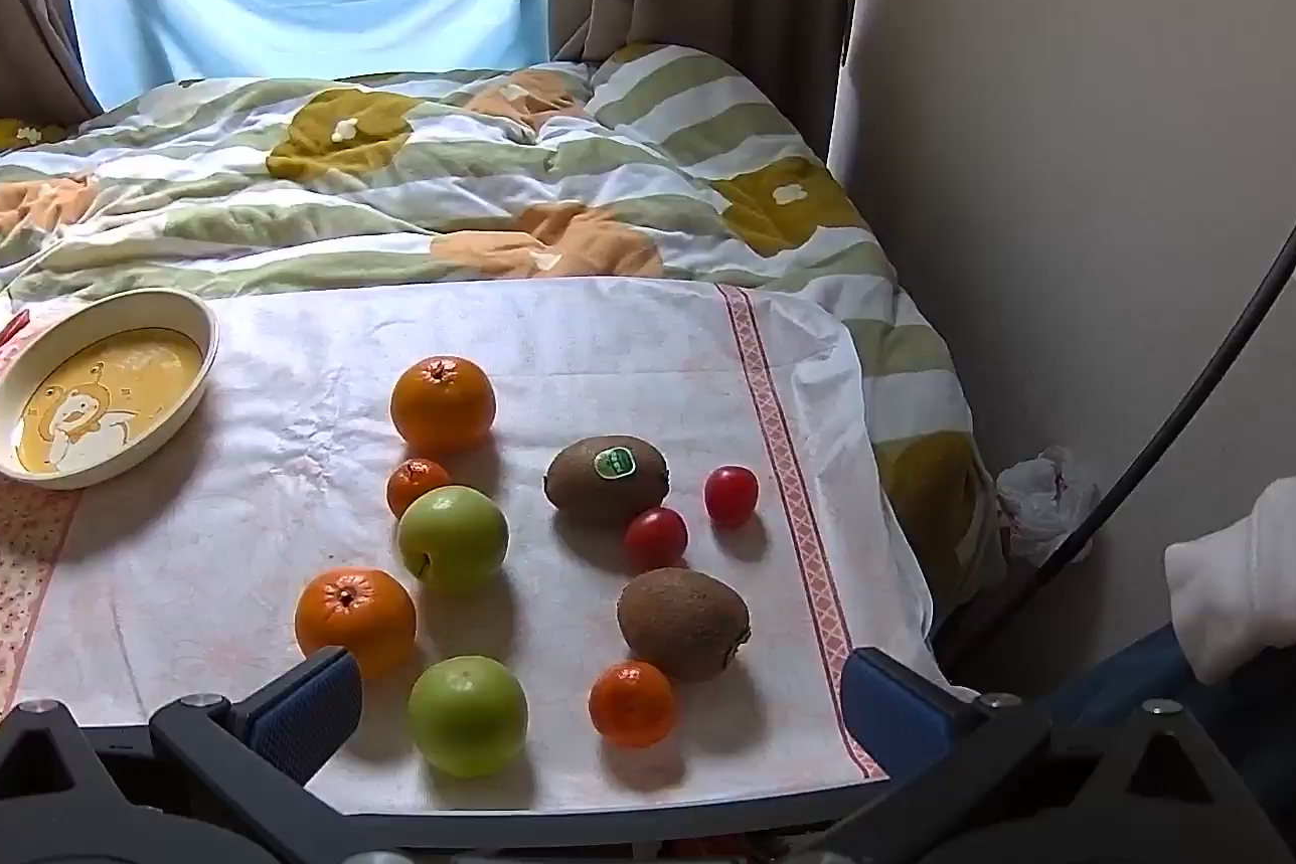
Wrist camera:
Question: Relative to the photo, should the bowl @ (111, 382) be pushed down or up so it arrives at the green apple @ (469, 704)?
Answer: down

Question: Taking the big orange @ (357, 610) as reference, does the bowl @ (111, 382) lie to the right or left of it in the picture?
Answer: left

Question: Keeping the plain kiwi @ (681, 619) where it is, which way must the bowl @ (111, 382) be moved to reach it, right or left?
Answer: right

Question: Is the plain kiwi narrow enough for fingers limited to a 40 mm opening? (yes/no)
Answer: No.

Question: Given the plain kiwi, is the green apple left or right of it in the image?
Answer: left

Question: Direction in the image for moving the bowl @ (111, 382) to the big orange @ (357, 610)? Answer up or down.
Answer: down

